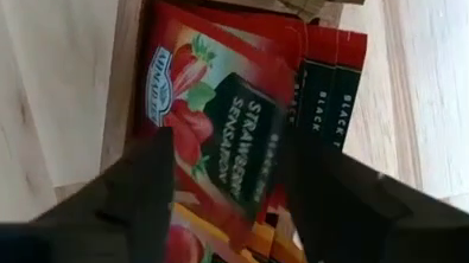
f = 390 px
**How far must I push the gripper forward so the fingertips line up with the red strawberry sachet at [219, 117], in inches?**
1.0 inches

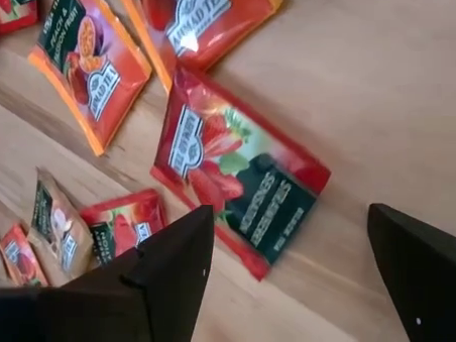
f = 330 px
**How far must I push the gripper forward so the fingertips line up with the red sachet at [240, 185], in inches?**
0.9 inches

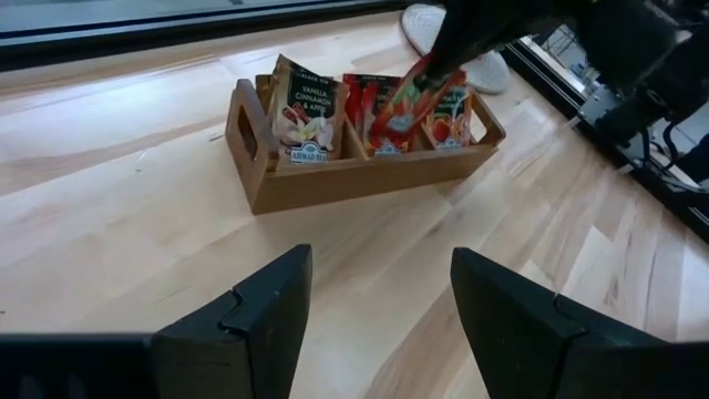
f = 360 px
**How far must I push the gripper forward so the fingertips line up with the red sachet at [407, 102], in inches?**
8.3 inches

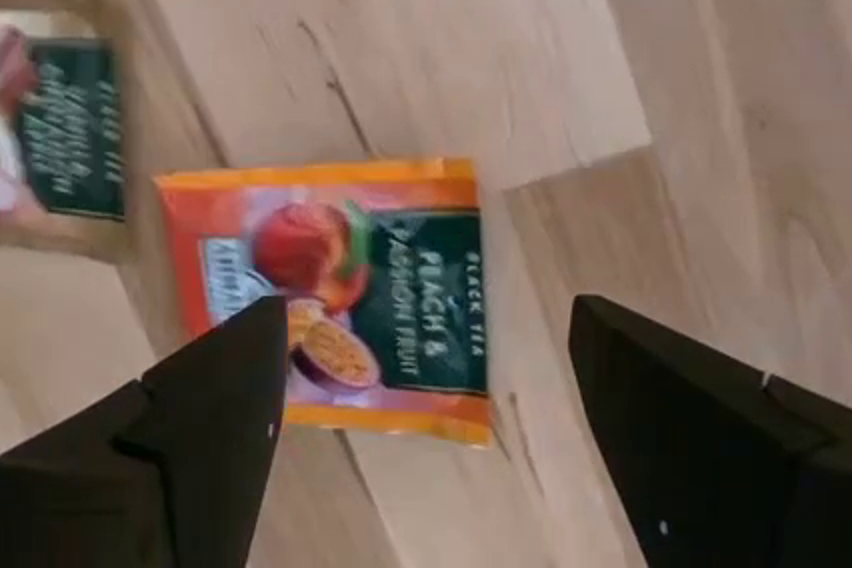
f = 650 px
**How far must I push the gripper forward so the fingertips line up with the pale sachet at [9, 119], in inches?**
2.4 inches

